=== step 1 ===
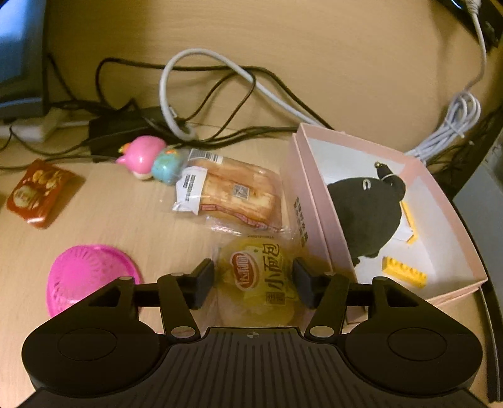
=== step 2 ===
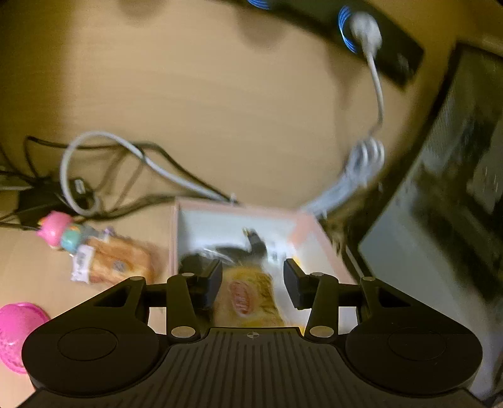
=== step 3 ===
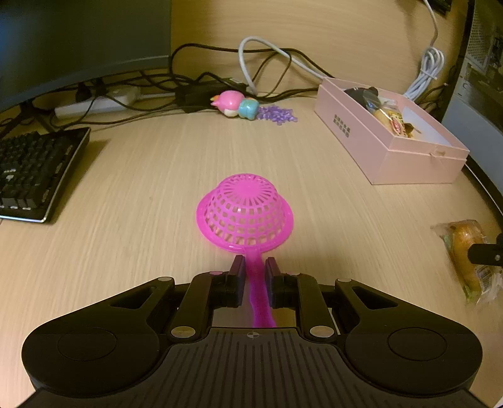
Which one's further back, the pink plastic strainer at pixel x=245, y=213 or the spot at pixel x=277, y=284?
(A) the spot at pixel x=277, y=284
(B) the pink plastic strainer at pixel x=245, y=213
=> B
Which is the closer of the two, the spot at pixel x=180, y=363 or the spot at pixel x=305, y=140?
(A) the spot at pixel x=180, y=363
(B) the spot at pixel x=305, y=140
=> A
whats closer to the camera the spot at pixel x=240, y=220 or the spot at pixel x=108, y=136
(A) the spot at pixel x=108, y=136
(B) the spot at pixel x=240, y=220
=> B
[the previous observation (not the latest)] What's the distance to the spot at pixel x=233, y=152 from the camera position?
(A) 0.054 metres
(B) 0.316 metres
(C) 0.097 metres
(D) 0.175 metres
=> B
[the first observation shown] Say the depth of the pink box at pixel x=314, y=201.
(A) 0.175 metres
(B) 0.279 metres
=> A
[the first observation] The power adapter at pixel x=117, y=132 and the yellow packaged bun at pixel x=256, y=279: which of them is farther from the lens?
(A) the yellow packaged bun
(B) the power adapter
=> B
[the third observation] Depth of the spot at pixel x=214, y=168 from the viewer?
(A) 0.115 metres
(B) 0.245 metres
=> B
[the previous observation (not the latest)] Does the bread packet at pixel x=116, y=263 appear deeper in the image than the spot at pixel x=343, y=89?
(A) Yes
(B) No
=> B
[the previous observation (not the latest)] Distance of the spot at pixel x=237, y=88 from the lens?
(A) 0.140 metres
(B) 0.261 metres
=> B
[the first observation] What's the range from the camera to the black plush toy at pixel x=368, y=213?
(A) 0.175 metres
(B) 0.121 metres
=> A
